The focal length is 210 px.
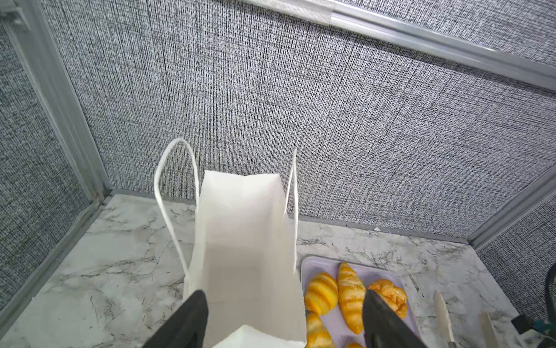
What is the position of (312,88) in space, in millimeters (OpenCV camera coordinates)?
(75, -168, 457)

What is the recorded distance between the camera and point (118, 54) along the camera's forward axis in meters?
0.42

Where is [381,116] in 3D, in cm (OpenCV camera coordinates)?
(24.0, -12.5, 49.3)

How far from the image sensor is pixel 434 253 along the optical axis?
641 mm

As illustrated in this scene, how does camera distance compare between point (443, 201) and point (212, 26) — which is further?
point (443, 201)

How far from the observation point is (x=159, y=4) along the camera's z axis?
14.58 inches

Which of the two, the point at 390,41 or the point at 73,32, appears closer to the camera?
the point at 390,41

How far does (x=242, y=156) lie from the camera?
0.56 meters

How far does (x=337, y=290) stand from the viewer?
45.9 centimetres

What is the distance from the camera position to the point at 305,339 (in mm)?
180

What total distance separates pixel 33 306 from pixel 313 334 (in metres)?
0.50

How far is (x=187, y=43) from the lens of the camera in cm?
40.5

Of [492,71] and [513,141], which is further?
[513,141]

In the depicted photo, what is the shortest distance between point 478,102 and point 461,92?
5.0 cm

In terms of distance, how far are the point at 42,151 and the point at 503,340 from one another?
110.2 centimetres

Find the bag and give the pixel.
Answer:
(242, 248)

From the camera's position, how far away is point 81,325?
0.37 metres

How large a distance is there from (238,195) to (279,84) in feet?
0.80
